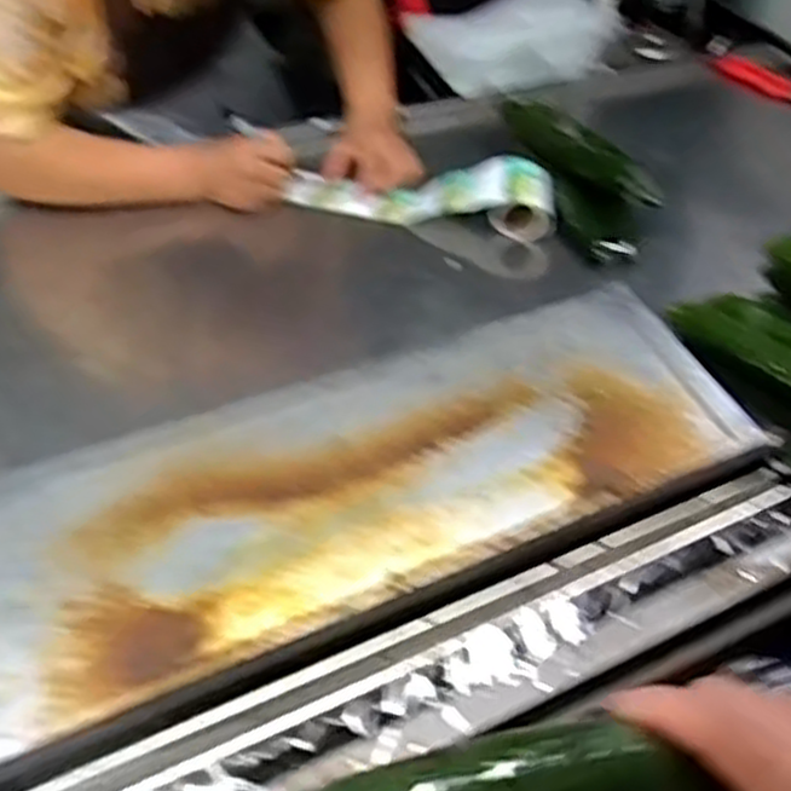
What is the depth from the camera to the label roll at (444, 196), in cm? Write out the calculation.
Edges: (294, 171), (555, 209)
Physical size parallel to the image plane ~ 31.2 cm
Size in pixels = sqrt((555 - 294)**2 + (209 - 171)**2) = 264 px
Focal length ~ 920 px
Distance = focal length * physical size / size in pixels = 920 * 31.2 / 264 = 108.7 cm
